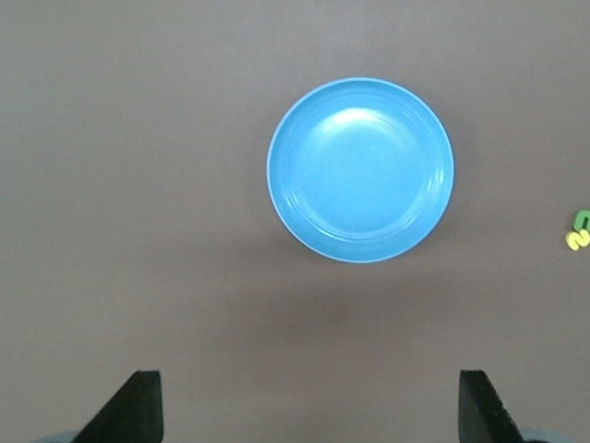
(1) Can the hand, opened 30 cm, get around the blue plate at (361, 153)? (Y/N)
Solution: Y
